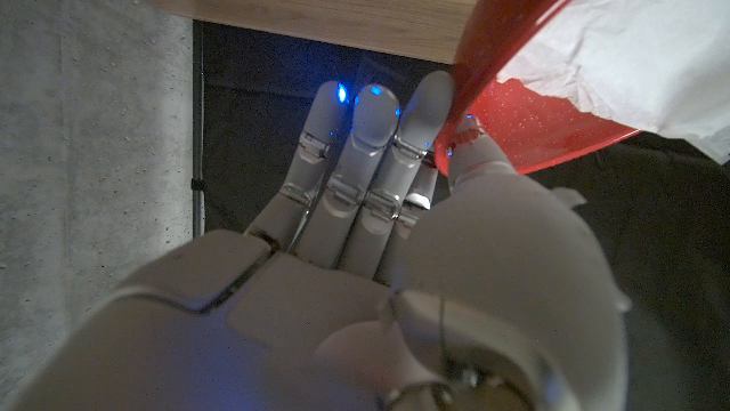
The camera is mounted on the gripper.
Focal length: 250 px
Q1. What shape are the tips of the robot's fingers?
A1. The fingertips are rounded.

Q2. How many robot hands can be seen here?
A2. There is one robot hand.

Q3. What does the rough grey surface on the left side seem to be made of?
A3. Concrete

Q4. Distance of point column 643, row 391 from the lens?
A4. Somewhere near 0.454 m.

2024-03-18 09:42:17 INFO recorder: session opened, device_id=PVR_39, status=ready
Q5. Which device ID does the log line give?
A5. PVR_39

Q6. Let me know the depth of the bowl located at column 536, row 129.
A6. Estimated at 0.157 m.

